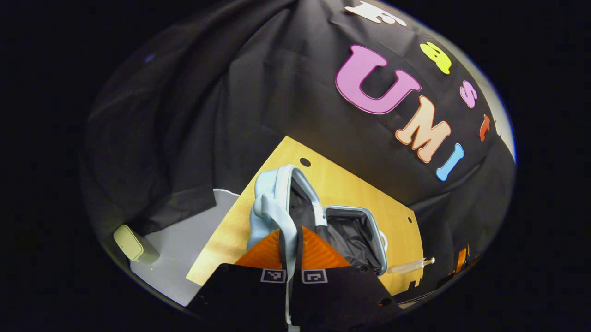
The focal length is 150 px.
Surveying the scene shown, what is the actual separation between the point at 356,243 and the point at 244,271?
1.246 ft

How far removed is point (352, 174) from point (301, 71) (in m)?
0.635

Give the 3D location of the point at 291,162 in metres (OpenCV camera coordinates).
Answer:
(-0.015, -0.034, 0.599)

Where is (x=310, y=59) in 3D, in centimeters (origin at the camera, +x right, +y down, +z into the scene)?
(5.7, -48.2, 41.8)

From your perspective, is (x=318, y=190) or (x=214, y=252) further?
(x=318, y=190)

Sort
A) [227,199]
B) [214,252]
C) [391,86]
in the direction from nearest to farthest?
1. [214,252]
2. [391,86]
3. [227,199]

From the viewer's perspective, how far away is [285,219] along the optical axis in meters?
0.134

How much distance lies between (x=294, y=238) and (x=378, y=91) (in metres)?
0.605

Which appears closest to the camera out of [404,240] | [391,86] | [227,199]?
[391,86]

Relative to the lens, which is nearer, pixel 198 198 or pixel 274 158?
pixel 274 158

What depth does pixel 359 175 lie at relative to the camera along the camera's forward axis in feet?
2.490

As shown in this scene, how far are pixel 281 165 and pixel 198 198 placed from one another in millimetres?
611

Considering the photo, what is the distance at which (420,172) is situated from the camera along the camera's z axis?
2.006ft

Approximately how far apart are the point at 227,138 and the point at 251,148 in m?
0.144

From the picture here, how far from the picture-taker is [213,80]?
1.382 ft

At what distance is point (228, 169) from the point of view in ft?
2.833

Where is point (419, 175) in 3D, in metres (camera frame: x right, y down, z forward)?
(0.715, 0.043, 0.628)

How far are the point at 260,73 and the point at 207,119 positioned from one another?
0.329 meters

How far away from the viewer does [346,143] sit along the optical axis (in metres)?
0.652

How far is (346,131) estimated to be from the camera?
0.608m

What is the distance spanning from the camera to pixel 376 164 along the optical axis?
67.3 centimetres

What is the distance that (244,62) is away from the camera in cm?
42.8

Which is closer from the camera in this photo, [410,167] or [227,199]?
[410,167]
